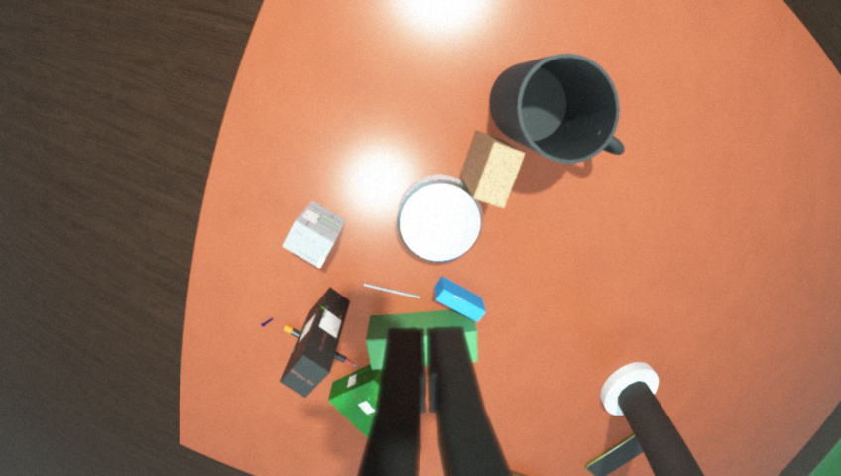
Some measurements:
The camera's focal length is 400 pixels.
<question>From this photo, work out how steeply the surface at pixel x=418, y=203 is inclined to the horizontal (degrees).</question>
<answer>0</answer>
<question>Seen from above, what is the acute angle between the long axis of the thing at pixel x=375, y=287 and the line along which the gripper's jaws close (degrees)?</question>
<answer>15</answer>
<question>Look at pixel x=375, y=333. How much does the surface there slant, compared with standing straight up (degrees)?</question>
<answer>0</answer>
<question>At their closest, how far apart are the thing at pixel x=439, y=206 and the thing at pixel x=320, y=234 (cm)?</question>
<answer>5.5</answer>
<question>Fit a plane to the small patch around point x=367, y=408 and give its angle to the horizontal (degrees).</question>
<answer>0</answer>
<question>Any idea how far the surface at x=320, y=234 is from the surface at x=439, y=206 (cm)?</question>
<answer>11.4</answer>
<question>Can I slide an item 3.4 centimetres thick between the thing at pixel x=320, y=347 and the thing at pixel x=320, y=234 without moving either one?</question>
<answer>Yes.</answer>
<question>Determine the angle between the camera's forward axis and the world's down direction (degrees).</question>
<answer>21</answer>
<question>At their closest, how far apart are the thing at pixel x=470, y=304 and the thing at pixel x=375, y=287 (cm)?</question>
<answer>2.0</answer>
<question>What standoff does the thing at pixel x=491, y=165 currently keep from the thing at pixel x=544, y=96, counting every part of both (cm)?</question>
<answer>0.6</answer>
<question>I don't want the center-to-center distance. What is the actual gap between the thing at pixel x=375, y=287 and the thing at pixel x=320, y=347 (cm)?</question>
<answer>2.7</answer>
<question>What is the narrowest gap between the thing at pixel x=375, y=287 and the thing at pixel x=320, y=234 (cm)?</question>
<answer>5.8</answer>
